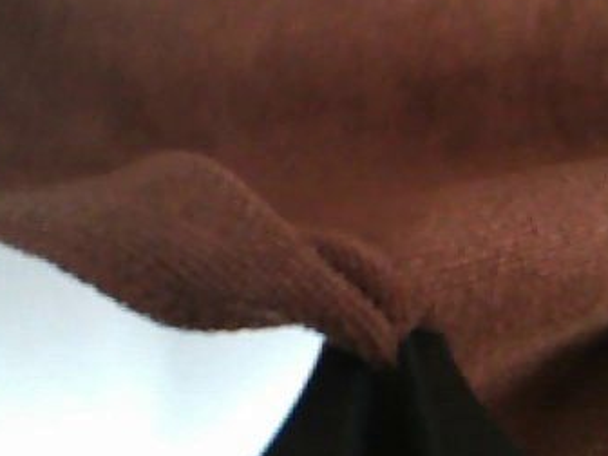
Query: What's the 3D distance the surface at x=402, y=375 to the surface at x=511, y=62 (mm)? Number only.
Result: 155
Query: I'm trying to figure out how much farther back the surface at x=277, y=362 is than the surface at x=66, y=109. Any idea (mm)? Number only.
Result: 29
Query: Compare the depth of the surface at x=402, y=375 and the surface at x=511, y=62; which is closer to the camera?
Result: surface at x=402, y=375
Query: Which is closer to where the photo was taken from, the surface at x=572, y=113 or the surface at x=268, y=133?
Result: surface at x=268, y=133
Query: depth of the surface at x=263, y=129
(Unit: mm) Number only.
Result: 208
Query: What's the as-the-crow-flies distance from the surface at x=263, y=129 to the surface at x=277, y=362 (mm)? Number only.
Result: 57
